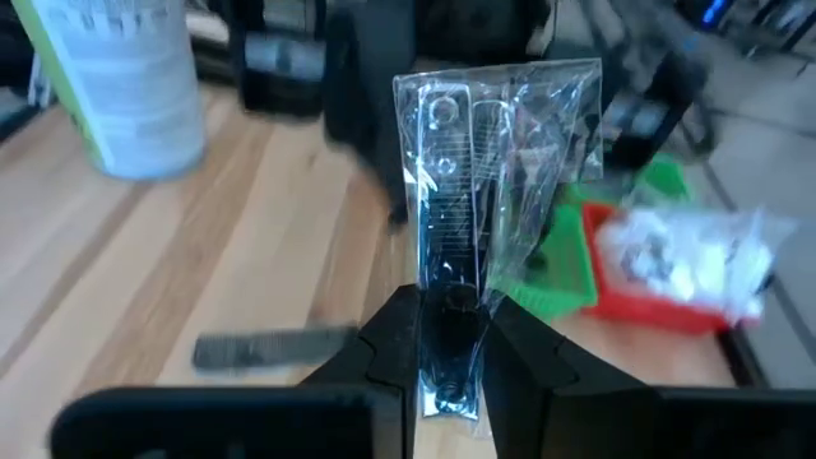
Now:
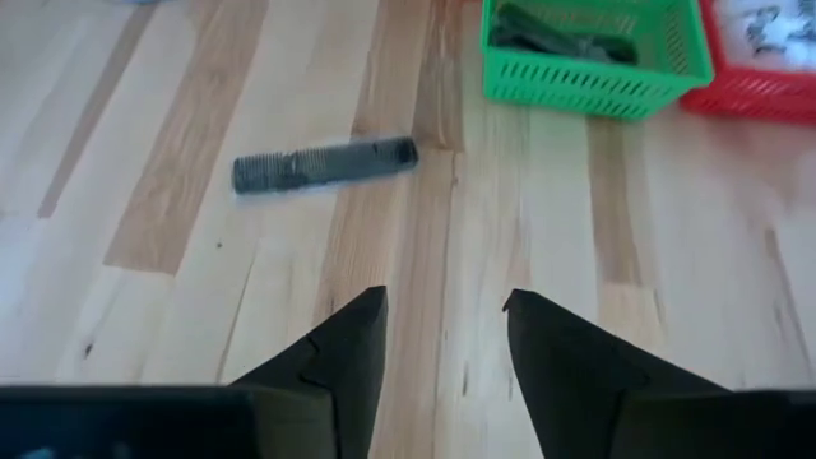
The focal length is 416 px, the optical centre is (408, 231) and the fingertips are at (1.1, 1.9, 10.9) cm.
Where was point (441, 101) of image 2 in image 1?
[388, 287]
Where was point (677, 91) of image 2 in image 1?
[571, 306]
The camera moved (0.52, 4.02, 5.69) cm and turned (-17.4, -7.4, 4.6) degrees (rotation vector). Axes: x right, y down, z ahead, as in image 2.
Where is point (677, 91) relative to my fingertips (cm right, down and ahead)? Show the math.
In image 1: (571, 306)
Lens distortion: small
Corrected for the turn = (571, 306) rotated by (17.4, 7.4, -4.6) degrees = (637, 163)
Shift in y = 163 - 91 = 72 px
Pixels from centre = 163 - 231 = -68 px
Depth = (focal length * move down - pixels from centre * move ahead) / shift = (416 * 4.02 - (-68) * 5.69) / 72 = (1672.32 - (-386.92)) / 72 = 2059.24 / 72 = 28.6 cm
Right of the camera ≈ 18.7 cm
Down from the camera ≈ -9.7 cm
From the fingertips = (right, down, depth) - fingertips = (18.7, -9.7, 28.6) - (1.1, 1.9, 10.9) = (17.6, -11.6, 17.7) cm
Between the fingers? no
